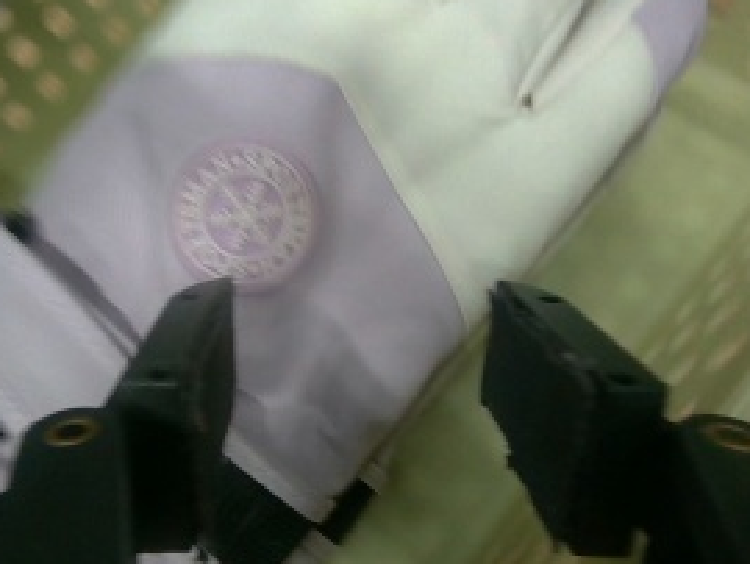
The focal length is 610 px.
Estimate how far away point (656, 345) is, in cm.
15.9
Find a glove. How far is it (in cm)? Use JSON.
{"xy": [295, 234], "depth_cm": 9.9}
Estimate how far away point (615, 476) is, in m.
0.07
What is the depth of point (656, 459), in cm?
7.1
